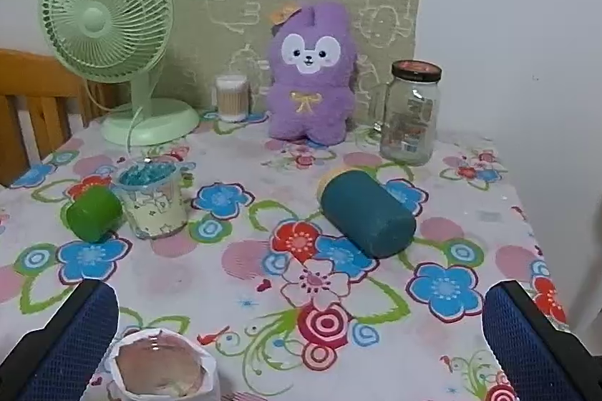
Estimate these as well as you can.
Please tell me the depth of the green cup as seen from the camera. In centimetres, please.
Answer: approx. 44.1cm
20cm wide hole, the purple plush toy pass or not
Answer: yes
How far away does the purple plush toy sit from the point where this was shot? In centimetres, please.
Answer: approx. 66.1cm
